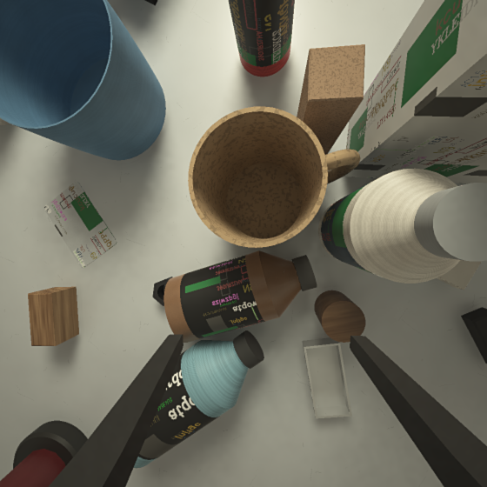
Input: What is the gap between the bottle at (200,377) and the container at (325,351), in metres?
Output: 0.040m
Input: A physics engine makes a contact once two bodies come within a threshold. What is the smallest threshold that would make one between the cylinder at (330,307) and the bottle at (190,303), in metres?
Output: 0.017m
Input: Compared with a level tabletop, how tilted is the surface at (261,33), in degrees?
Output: 90°
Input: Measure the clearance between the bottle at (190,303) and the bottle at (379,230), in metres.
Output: 0.021m
